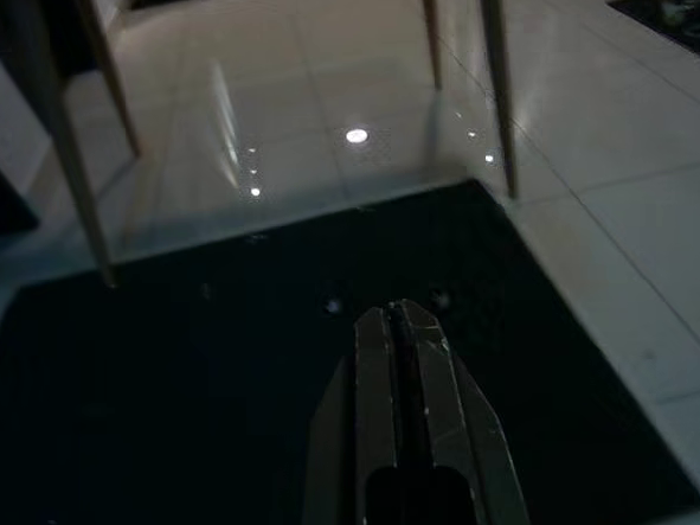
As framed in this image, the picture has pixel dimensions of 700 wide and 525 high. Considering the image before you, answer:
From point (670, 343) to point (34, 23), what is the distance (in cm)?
130.2

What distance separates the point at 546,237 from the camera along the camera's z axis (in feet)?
3.580

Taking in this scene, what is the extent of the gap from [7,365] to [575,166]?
142.8 centimetres

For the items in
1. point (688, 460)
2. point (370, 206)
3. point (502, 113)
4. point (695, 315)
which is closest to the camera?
point (688, 460)

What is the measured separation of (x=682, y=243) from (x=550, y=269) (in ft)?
0.968

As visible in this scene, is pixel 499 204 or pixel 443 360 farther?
pixel 499 204

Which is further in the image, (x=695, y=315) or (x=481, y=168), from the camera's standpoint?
(x=481, y=168)

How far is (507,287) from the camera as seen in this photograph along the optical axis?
1.004 meters

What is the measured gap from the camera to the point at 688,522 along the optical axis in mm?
701

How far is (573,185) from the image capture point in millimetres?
1192

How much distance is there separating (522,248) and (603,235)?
0.186 metres

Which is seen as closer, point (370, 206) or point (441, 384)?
point (441, 384)

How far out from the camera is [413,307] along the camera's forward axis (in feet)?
0.342

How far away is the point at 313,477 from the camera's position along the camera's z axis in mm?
71

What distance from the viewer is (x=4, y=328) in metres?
1.140

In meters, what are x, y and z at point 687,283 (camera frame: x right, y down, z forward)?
(0.683, 0.043, 0.959)

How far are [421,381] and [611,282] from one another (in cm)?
105.0

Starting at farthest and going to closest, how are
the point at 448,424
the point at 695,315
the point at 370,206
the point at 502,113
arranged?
the point at 370,206
the point at 502,113
the point at 695,315
the point at 448,424

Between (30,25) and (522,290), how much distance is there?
1.051 metres

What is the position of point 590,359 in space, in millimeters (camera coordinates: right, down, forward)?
(442, 178, 877)

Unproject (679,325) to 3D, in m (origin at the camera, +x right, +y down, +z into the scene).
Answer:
(0.629, 0.120, 0.906)

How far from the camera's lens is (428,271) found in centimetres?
106.0

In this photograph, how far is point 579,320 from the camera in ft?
3.071
